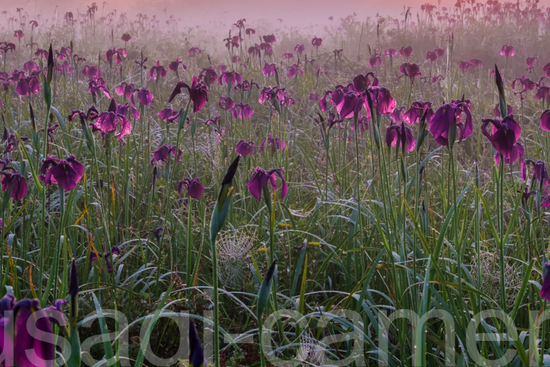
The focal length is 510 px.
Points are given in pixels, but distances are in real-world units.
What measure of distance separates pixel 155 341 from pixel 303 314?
58cm

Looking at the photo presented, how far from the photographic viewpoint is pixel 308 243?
2.29 m

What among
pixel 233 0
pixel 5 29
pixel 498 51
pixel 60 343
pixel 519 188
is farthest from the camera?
pixel 233 0

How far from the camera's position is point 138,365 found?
1364 millimetres

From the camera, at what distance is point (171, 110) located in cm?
301

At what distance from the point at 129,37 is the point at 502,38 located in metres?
7.77

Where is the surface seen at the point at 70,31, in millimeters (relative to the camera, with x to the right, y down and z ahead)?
(-4690, -3499, 11734)

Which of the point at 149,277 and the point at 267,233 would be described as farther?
the point at 267,233

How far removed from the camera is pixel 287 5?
34.5m

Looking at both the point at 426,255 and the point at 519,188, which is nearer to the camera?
the point at 426,255

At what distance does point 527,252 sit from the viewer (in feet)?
8.17

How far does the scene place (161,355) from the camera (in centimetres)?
201

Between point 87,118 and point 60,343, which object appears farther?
point 87,118

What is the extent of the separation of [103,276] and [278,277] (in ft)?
2.71

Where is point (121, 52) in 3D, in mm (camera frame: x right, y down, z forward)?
(-1586, -1353, 5275)

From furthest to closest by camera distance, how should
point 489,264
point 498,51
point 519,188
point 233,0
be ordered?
point 233,0 → point 498,51 → point 519,188 → point 489,264

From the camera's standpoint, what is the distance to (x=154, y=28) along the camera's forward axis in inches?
625

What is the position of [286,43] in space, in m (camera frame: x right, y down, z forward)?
(0.29, -3.68, 13.30)

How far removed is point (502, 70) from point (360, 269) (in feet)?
27.1

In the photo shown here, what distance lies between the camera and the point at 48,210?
3.13m

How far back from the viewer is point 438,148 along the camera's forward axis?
264cm

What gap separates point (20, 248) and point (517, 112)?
18.7 feet

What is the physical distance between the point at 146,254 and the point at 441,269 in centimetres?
147
